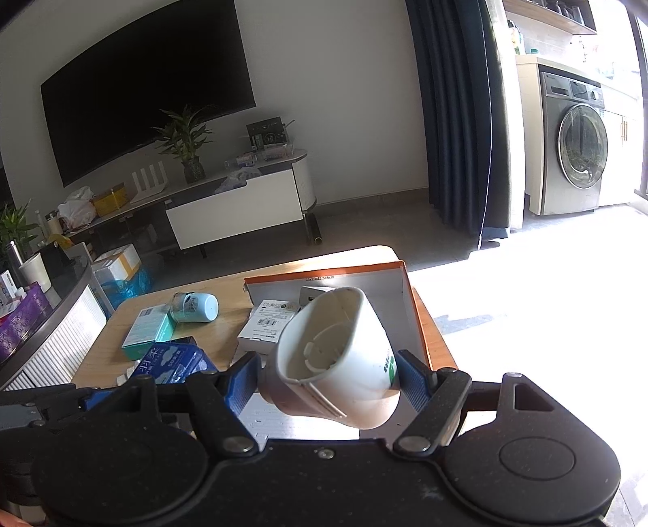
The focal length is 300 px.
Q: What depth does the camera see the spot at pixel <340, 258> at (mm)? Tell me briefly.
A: The depth of the spot at pixel <340, 258> is 527 mm.
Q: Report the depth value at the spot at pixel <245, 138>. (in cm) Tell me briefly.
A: Along the camera's viewing axis, the spot at pixel <245, 138> is 143.8 cm out.
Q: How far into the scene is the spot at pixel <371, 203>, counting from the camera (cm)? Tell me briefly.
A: The spot at pixel <371, 203> sits 169.4 cm from the camera.
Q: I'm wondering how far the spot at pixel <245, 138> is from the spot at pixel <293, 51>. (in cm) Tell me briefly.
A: Between the spot at pixel <293, 51> and the spot at pixel <245, 138>, the distance is 54.3 cm.
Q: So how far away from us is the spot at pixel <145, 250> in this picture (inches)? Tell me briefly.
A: The estimated depth of the spot at pixel <145, 250> from the camera is 55.4 in.
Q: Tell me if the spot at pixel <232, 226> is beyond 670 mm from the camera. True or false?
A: True.
